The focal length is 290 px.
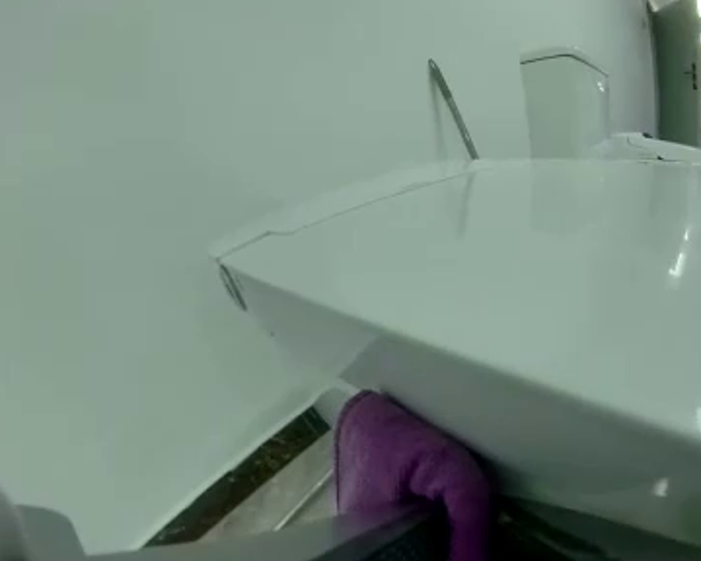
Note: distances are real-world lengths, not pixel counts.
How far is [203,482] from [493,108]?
1353mm

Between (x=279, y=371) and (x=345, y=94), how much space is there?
644 mm

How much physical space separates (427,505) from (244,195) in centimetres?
63.8

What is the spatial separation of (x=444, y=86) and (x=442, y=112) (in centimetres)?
7.6

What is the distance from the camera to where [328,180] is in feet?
2.274

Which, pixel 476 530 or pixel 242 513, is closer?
pixel 476 530

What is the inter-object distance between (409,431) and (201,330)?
59.9 centimetres

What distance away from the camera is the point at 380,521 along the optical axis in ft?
0.225

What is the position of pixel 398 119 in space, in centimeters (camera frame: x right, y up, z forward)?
(9.9, 42.1, 75.8)

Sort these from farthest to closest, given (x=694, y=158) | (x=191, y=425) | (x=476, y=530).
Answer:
(x=694, y=158) → (x=191, y=425) → (x=476, y=530)

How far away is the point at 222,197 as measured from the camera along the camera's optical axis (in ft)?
1.975

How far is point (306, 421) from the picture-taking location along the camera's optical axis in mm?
709

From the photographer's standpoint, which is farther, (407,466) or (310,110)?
(310,110)

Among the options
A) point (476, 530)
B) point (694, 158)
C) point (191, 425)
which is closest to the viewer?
point (476, 530)

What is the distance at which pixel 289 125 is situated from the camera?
639mm

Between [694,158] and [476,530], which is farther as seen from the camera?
[694,158]

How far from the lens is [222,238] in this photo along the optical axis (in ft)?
1.999

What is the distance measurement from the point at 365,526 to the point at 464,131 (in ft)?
3.274

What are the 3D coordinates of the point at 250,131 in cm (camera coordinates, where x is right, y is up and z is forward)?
(-20.8, 29.3, 60.4)

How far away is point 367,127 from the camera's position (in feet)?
2.370

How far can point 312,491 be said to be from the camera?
0.580 m

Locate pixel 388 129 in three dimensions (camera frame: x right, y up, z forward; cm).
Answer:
(7.6, 38.5, 74.8)

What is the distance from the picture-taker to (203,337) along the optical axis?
60.3 centimetres
